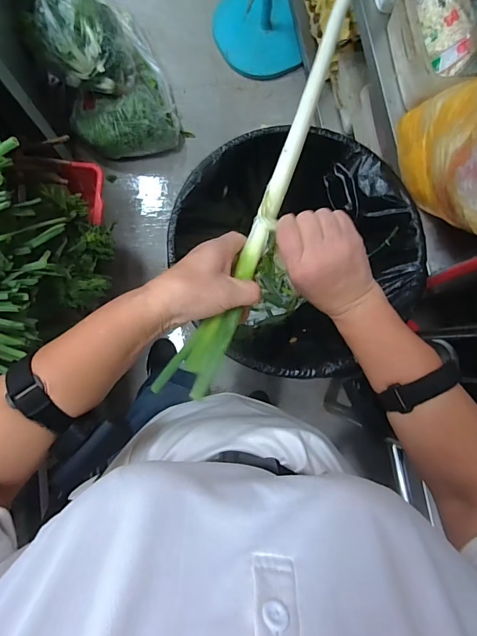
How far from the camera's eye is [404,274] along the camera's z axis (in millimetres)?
733

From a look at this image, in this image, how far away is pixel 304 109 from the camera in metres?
0.417

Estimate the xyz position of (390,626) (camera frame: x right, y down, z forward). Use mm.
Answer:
(68, 137, 184)

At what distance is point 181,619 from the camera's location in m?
0.185

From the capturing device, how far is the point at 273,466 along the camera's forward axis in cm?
37.7

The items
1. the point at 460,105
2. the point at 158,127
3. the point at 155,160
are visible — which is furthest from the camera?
the point at 155,160

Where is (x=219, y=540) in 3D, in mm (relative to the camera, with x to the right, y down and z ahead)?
(-10, 121, 221)

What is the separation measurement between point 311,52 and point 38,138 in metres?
1.087

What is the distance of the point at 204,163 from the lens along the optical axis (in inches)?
28.77

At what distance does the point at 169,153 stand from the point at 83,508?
60.21 inches

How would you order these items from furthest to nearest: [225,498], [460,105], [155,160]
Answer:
[155,160]
[460,105]
[225,498]

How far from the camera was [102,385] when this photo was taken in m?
0.344

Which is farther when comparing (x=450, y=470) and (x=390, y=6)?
(x=390, y=6)

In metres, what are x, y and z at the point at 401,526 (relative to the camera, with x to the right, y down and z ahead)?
(0.092, 0.117, 0.227)

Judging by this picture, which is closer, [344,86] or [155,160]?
[344,86]

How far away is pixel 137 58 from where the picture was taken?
1.497m

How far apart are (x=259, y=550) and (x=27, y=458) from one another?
0.682 feet

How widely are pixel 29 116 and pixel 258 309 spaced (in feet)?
2.560

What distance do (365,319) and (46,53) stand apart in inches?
56.75

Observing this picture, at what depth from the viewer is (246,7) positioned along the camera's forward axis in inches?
60.75

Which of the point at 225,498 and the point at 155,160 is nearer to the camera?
the point at 225,498

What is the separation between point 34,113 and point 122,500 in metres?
1.052

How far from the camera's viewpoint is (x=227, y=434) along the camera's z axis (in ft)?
1.296
